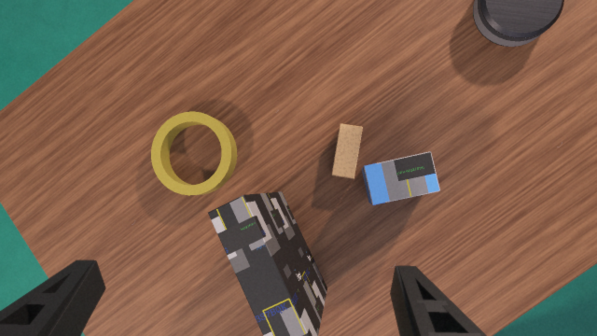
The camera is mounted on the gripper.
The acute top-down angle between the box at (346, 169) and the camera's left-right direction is 80°.
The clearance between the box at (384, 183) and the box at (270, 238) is 88 mm.
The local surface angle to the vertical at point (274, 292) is 90°.
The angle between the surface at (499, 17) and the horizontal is 1°.
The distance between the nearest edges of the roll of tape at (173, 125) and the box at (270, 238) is 48 mm.
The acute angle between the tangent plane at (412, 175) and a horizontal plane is 0°.
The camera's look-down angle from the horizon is 82°.
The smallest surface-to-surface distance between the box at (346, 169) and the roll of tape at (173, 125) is 119 mm.
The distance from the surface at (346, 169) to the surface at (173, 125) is 212 mm.
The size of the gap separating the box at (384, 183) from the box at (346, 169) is 6 mm.
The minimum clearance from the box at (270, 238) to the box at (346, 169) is 63 mm.
